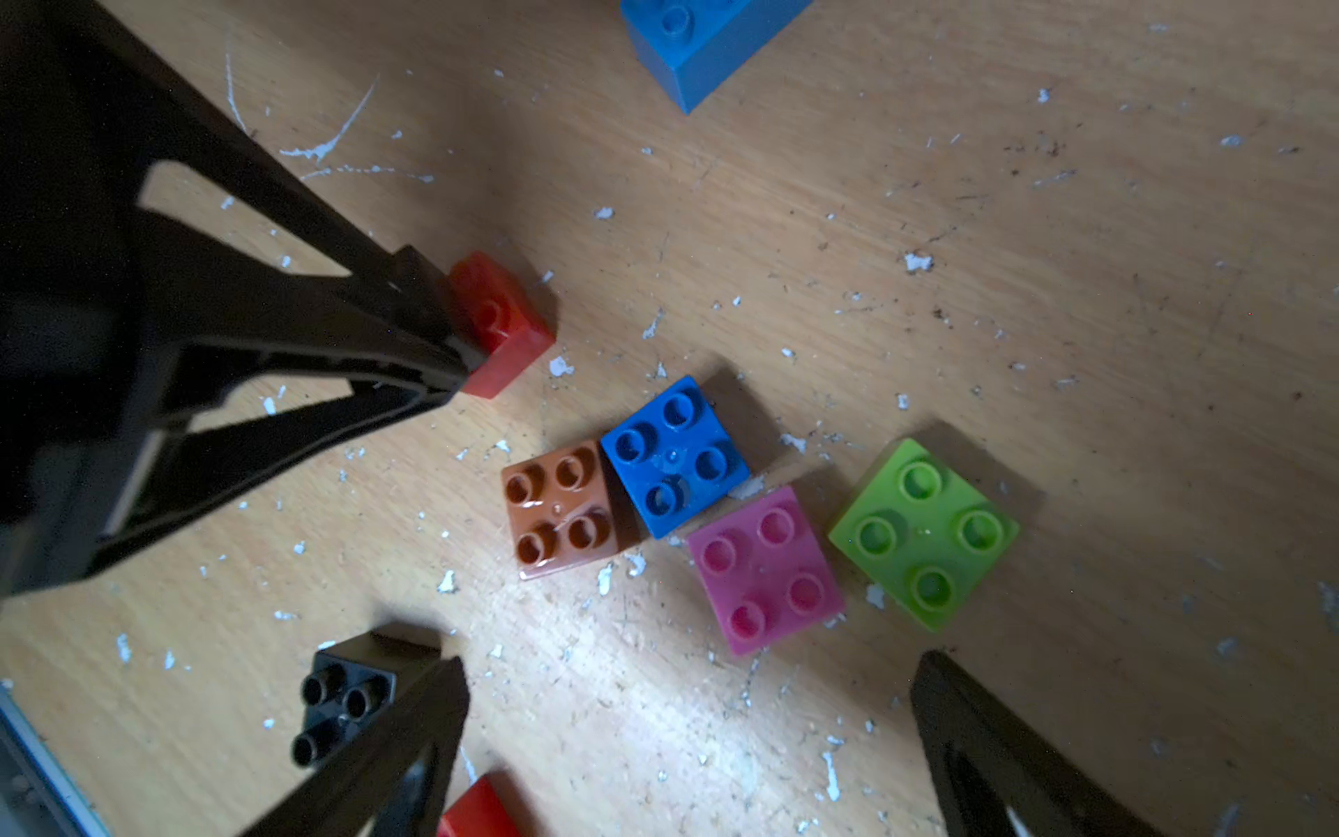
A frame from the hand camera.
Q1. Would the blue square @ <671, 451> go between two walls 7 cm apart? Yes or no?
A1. Yes

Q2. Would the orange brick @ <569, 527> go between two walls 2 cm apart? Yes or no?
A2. No

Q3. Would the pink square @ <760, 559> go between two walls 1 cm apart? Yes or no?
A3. No

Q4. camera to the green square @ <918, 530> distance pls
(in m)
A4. Approx. 0.113 m

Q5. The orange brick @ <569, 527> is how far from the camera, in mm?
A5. Approx. 128 mm

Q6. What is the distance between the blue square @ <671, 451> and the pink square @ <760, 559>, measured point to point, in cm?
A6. Approx. 3.5 cm

